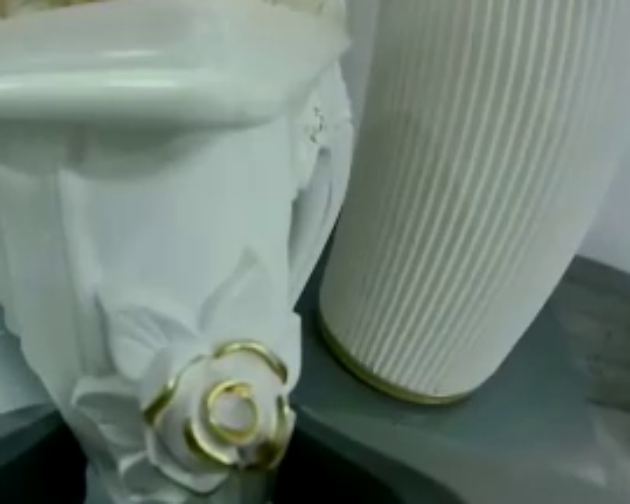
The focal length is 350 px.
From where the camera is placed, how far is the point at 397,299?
0.41 metres

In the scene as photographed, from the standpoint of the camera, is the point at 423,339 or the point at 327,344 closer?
the point at 423,339

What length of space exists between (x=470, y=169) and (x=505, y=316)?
17.5 centimetres

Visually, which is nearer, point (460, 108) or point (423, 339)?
point (460, 108)

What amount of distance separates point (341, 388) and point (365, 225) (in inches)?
8.31

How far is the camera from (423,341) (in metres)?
0.42

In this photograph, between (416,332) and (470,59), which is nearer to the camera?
(470,59)

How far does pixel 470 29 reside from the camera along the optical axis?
262 mm

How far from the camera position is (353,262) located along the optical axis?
44.5cm

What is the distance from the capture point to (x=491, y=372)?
47.8cm

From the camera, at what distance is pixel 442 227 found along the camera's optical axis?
1.151 ft

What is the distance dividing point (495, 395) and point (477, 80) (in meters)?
0.43

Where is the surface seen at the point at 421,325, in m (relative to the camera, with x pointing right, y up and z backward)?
(0.118, -0.080, -0.406)

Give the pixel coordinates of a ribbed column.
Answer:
(502, 36)

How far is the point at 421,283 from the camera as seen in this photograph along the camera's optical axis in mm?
386

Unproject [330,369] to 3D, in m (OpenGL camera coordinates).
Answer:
(0.025, -0.157, -0.482)

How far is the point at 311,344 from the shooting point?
1.687ft

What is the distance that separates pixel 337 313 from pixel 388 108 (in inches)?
10.46
